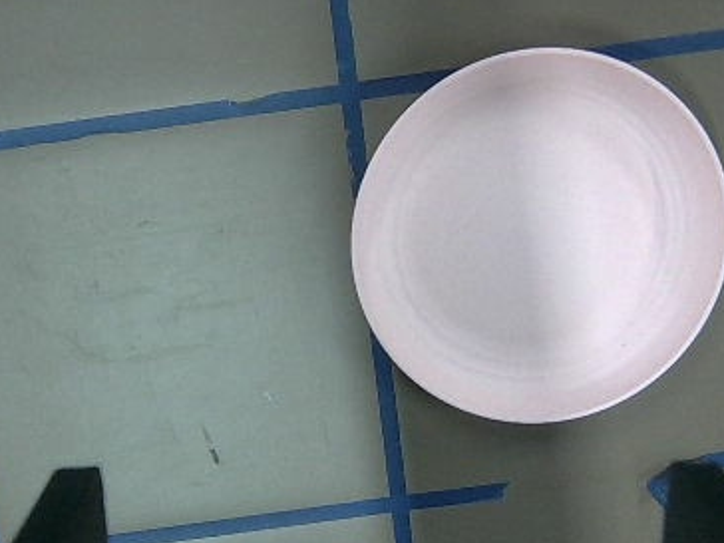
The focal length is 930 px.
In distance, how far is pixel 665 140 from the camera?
491 millimetres

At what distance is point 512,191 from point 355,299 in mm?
104

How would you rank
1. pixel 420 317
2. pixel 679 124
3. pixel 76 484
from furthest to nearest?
pixel 420 317, pixel 679 124, pixel 76 484

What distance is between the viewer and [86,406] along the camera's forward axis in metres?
0.522

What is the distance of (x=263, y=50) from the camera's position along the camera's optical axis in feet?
1.591

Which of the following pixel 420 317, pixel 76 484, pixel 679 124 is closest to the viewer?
pixel 76 484

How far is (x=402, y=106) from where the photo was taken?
0.496 meters

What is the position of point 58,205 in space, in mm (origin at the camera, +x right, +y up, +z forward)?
(-164, 35, 496)

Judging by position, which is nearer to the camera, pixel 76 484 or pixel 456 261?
pixel 76 484

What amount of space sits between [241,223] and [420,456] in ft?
0.556

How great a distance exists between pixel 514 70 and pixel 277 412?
8.97 inches

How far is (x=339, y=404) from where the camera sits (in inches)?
20.89

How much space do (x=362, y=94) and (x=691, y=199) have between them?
0.595 ft

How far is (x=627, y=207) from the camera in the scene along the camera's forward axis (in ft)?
1.676

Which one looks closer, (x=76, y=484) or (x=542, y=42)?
(x=76, y=484)

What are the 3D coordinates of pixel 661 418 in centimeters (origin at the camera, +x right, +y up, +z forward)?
(17.1, -8.4, 54.3)

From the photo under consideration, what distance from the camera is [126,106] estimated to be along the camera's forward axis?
0.486 m

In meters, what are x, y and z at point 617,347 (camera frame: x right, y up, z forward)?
(0.140, -0.042, 0.521)

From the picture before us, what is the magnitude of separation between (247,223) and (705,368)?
27.1 centimetres

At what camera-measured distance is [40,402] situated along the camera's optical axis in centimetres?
51.9

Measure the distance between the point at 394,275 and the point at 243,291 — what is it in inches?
3.30

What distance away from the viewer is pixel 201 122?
0.491 metres

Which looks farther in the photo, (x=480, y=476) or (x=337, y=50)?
(x=480, y=476)
